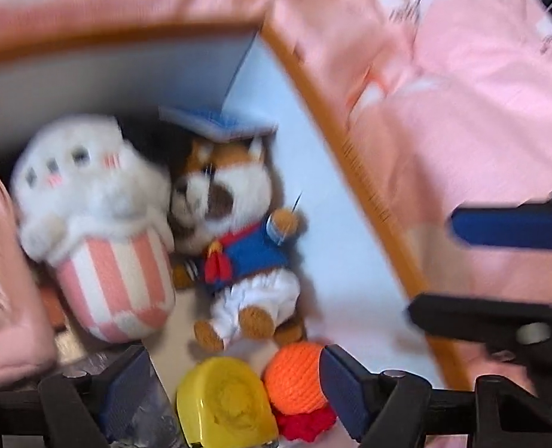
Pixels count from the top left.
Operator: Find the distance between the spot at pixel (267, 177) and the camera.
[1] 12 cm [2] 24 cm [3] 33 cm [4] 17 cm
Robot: 2
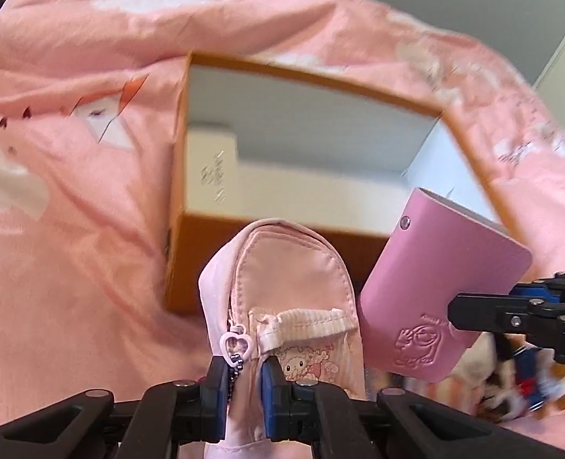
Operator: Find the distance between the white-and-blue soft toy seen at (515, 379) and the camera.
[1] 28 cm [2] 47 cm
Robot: 1
